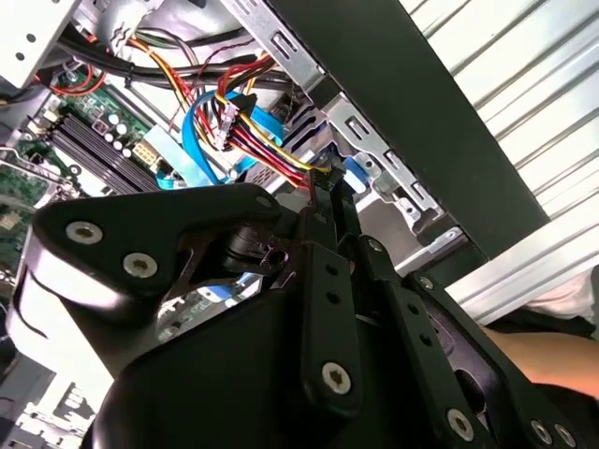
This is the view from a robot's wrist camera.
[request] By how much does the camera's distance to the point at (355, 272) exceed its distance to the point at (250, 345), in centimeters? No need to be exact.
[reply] 5
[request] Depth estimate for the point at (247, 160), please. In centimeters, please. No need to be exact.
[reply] 27
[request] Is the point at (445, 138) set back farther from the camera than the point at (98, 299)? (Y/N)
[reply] Y
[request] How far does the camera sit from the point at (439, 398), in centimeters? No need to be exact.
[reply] 7
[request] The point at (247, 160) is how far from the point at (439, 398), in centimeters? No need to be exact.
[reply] 22
